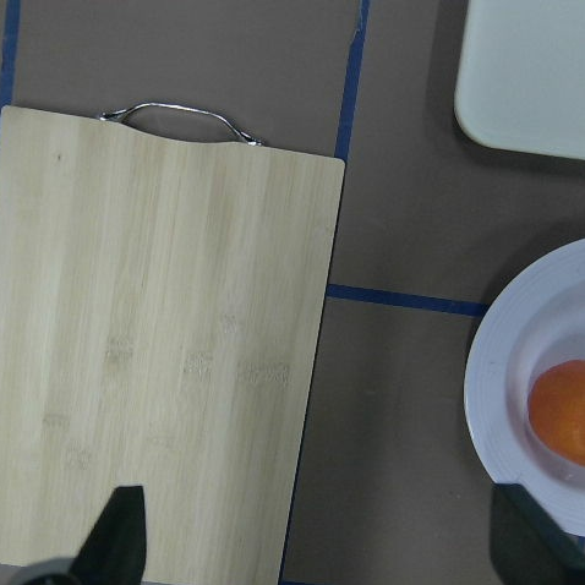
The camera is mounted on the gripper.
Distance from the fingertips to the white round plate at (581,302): 33.8 centimeters.
